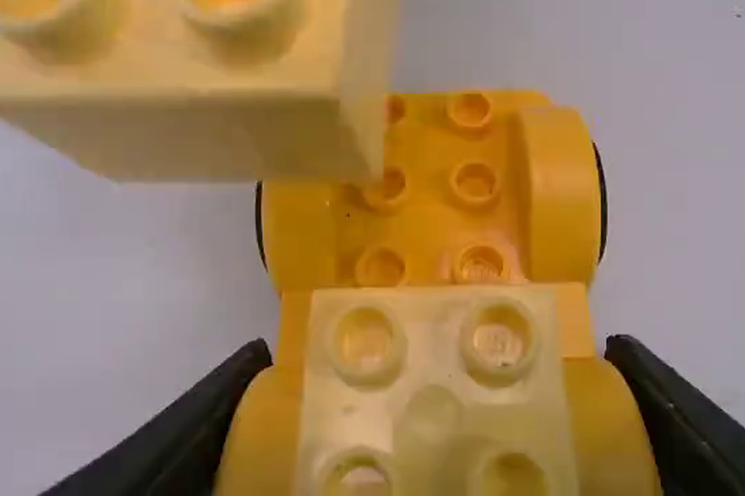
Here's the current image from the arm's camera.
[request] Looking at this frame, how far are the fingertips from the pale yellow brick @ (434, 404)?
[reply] 3.2 centimeters
